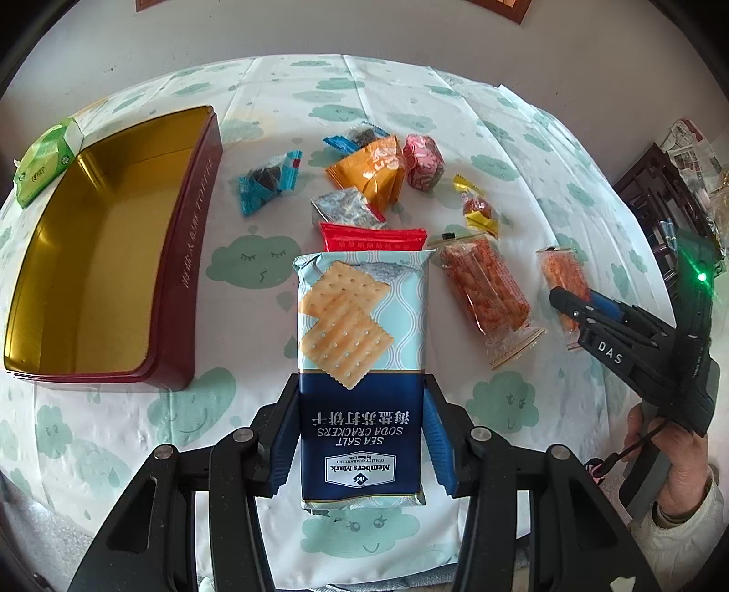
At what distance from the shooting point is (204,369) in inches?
5.85

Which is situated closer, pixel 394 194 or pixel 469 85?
pixel 394 194

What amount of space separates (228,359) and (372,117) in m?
0.298

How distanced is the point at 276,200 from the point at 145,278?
0.393ft

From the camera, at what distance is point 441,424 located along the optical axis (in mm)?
84

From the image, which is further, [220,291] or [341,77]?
[341,77]

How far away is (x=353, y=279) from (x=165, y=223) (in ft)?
0.601

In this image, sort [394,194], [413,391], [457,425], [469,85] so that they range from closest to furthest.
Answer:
[457,425]
[413,391]
[394,194]
[469,85]

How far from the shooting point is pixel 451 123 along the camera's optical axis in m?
0.305

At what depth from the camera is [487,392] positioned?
6.76 inches

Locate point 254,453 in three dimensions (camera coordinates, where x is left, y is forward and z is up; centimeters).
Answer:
(3.3, 7.2, -4.3)

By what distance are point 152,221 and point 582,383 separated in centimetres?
39.9

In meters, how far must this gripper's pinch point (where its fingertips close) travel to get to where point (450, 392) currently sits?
0.071

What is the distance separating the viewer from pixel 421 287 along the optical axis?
0.109m

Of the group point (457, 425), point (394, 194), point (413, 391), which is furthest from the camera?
point (394, 194)

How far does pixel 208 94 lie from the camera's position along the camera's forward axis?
0.267m

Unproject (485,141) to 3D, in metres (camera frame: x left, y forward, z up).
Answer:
(-0.165, 0.302, 0.226)

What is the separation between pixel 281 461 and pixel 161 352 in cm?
8.1

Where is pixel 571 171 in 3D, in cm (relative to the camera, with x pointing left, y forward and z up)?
(-36.0, 34.2, 23.9)

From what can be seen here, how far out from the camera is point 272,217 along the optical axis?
19.7 cm

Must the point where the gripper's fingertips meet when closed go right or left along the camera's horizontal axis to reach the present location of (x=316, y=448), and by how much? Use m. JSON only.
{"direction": "left", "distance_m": 0.018}

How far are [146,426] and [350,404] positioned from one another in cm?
13.9

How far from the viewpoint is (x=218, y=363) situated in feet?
0.498

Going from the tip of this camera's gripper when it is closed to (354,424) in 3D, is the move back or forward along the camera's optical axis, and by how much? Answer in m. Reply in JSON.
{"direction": "back", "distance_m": 0.030}

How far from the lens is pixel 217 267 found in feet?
0.572

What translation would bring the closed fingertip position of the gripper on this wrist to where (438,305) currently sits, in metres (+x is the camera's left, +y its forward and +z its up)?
(-0.053, 0.061, 0.037)
